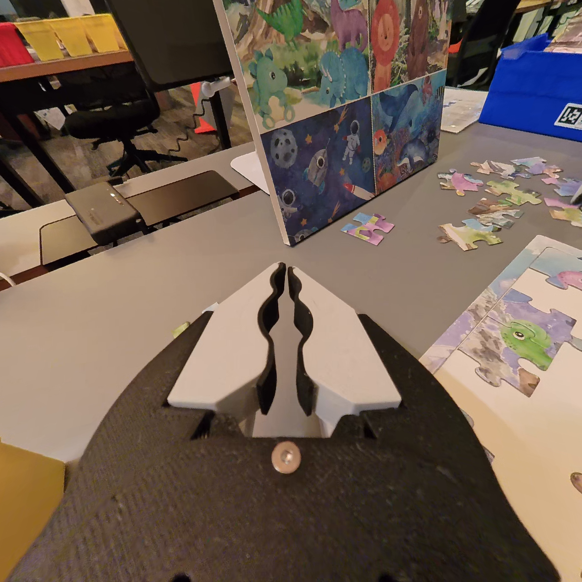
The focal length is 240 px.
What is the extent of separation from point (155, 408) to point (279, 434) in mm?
118

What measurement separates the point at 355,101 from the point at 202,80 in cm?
15.3

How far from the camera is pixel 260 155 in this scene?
0.731 feet

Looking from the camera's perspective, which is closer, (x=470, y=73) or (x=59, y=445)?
(x=59, y=445)

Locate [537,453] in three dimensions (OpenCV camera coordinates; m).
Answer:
(0.146, 0.095, 0.144)

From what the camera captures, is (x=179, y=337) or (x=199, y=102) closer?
(x=179, y=337)

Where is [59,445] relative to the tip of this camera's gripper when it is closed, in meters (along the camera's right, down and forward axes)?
(-0.153, 0.117, 0.009)

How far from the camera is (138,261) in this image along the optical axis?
10.81 inches

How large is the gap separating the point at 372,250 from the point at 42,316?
33.3 centimetres

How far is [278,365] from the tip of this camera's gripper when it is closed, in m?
0.08

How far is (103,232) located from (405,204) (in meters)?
0.37

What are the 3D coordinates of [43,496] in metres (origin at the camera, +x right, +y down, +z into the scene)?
(-0.131, 0.109, 0.130)

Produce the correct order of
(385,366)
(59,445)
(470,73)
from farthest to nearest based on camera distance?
(470,73), (59,445), (385,366)

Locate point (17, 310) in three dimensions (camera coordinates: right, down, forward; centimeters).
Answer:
(-26.7, 1.9, 23.8)

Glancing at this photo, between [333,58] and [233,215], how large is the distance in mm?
190

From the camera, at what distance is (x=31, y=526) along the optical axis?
0.12 meters

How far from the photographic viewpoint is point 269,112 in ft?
0.68

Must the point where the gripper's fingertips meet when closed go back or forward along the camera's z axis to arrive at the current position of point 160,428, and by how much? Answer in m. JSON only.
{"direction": "back", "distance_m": 0.094}

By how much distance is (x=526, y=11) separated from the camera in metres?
2.30

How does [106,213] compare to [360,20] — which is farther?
[106,213]

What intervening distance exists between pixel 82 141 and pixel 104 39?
89.07 inches

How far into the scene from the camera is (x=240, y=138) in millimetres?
2402

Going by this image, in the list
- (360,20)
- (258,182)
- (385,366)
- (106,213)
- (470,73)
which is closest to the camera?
(385,366)

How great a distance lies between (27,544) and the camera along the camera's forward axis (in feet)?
0.37

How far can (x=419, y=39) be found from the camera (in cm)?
27.8

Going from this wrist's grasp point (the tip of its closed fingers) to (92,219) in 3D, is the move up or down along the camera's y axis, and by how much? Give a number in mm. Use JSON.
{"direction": "up", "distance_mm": 72}

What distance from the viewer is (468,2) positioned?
231.3 centimetres
